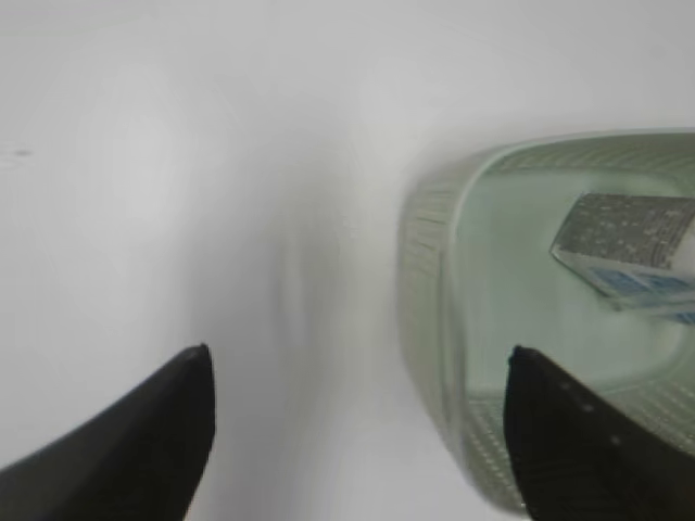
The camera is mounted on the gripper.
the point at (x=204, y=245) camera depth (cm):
28
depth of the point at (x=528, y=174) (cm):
32
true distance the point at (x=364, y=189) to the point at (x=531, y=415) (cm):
20
